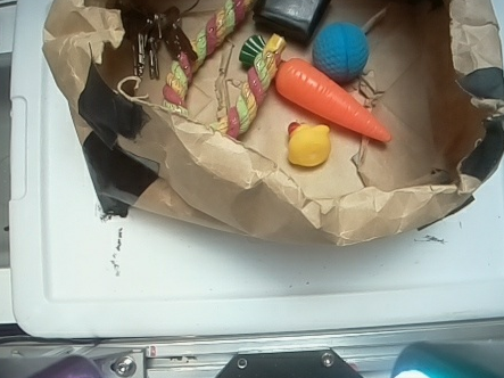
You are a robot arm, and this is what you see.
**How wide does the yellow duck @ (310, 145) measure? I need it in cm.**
3.1 cm

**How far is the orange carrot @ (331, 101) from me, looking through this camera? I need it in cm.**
27.0 cm

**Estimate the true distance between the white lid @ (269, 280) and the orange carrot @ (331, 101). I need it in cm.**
13.8 cm

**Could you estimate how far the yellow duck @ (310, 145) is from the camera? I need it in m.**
0.271 m

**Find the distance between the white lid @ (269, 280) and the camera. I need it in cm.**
28.1 cm

